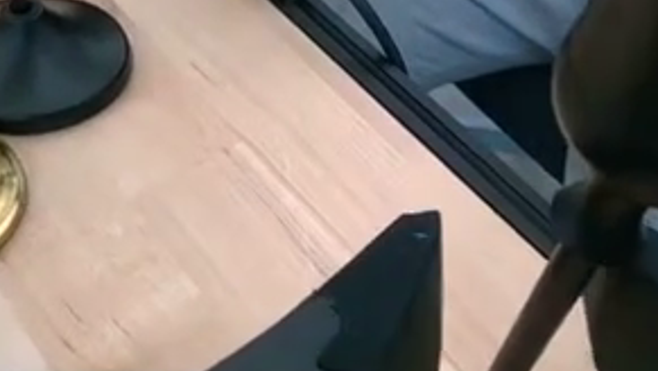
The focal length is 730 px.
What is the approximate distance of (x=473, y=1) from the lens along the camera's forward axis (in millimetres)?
705

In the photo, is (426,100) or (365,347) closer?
(365,347)

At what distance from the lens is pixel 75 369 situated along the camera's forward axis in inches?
9.13

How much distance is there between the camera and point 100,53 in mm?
292

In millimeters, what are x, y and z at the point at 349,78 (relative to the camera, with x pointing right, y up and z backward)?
(9, 46, -313)

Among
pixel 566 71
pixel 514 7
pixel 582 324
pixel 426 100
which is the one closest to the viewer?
pixel 566 71

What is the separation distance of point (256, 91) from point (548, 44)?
0.482m

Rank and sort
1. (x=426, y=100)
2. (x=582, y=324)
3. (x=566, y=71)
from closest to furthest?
1. (x=566, y=71)
2. (x=582, y=324)
3. (x=426, y=100)

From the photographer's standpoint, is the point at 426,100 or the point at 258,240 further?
the point at 426,100

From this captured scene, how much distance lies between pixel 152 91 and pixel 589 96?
0.255m

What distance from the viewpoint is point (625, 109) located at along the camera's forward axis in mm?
58

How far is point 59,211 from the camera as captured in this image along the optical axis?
263mm

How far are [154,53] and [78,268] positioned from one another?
0.326 ft

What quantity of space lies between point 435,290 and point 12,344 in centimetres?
18.4

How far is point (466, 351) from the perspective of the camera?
0.245 m

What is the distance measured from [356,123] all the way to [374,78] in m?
0.027

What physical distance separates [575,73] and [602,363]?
4.6 cm

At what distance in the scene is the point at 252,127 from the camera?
292mm

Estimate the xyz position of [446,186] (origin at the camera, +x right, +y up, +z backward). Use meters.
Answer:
(0.046, 0.000, -0.285)

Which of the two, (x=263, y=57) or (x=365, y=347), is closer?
(x=365, y=347)

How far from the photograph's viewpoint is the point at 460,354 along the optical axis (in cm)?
24.4

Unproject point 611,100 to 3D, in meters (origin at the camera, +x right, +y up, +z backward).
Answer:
(0.024, 0.007, -0.059)

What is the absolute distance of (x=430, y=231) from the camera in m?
0.094
